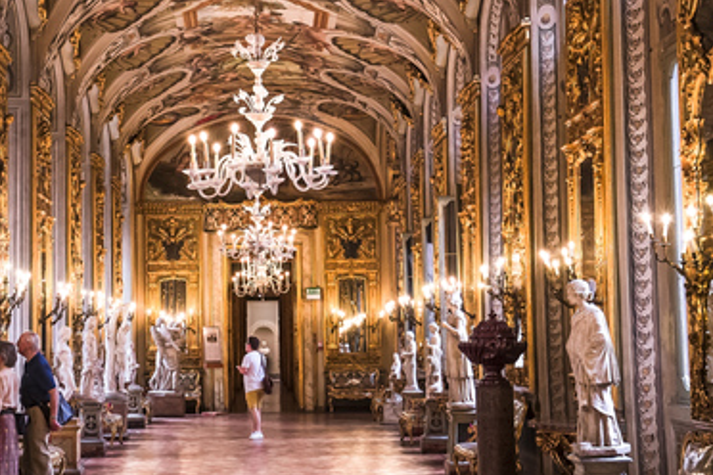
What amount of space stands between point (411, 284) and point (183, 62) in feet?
22.9

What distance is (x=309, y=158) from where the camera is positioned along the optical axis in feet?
49.3

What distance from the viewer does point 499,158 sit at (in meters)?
16.8

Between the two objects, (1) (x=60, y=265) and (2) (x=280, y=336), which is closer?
(1) (x=60, y=265)

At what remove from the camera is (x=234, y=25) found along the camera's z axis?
23.4m

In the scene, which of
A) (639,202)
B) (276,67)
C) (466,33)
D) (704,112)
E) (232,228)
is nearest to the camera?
(704,112)

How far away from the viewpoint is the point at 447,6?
18.4m

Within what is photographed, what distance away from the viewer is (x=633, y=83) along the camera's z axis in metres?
10.9

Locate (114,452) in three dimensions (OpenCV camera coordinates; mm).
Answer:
(-3853, 3430, 19919)

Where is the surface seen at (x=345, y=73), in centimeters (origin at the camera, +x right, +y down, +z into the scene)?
(-23, -343, 2649)

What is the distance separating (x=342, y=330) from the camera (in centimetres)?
3268

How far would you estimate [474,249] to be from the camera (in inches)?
727

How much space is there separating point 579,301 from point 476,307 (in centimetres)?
836

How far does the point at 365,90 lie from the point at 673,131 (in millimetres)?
17751

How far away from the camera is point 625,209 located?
10871 millimetres

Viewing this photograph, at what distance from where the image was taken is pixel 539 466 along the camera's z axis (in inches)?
553

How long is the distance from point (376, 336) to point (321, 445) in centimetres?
1145

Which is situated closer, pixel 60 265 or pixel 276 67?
pixel 60 265

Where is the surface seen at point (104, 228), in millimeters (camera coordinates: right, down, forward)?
(-5251, -178, 26031)

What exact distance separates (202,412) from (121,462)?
1359 cm

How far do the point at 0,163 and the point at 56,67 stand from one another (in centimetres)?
551

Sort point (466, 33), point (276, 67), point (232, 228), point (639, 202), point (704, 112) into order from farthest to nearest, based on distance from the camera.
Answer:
point (232, 228) > point (276, 67) > point (466, 33) > point (639, 202) > point (704, 112)

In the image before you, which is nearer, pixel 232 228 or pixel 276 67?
pixel 276 67
